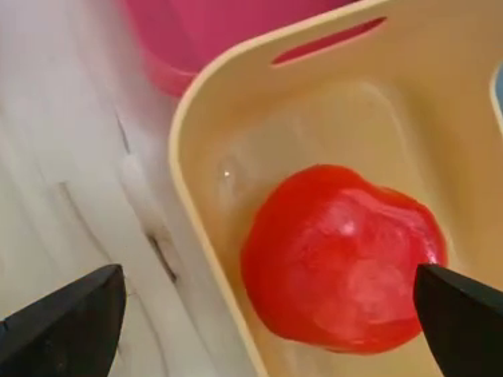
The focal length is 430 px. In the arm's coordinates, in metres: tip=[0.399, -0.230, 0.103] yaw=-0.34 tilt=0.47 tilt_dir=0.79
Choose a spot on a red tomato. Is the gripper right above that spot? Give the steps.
Red tomato: pixel (341, 239)
Going straight down, the gripper lands at: (209, 262)
Error right in the image ≈ 0.039 m
Error up in the image ≈ 0.012 m
Image right, in the arm's axes = (cos(yaw), sin(yaw)) = (cos(-0.34), sin(-0.34)) = (0.943, -0.333)
Image up, in the arm's axes = (-sin(yaw), cos(yaw)) = (0.333, 0.943)
Move = error right · image right + error up · image up = 0.039 · (0.943, -0.333) + 0.012 · (0.333, 0.943) = (0.041, -0.002) m
Target = tip + move = (0.399, -0.230) + (0.041, -0.002) = (0.440, -0.232) m
Length of the move = √(0.041² + (-0.002)²) = 0.041 m
Lined up (within 0.02 m)? 0.041 ≥ 0.02, so no
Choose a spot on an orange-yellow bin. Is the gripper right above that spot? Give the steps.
Orange-yellow bin: pixel (377, 106)
Going straight down, the gripper lands at: (209, 262)
Error right in the image ≈ 0.083 m
Error up in the image ≈ 0.079 m
Image right, in the arm's axes = (cos(yaw), sin(yaw)) = (cos(-0.34), sin(-0.34)) = (0.943, -0.333)
Image up, in the arm's axes = (-sin(yaw), cos(yaw)) = (0.333, 0.943)
Move = error right · image right + error up · image up = 0.083 · (0.943, -0.333) + 0.079 · (0.333, 0.943) = (0.105, 0.047) m
Target = tip + move = (0.399, -0.230) + (0.105, 0.047) = (0.504, -0.183) m
Length of the move = √(0.105² + 0.047²) = 0.115 m
Lined up (within 0.02 m)? 0.115 ≥ 0.02, so no
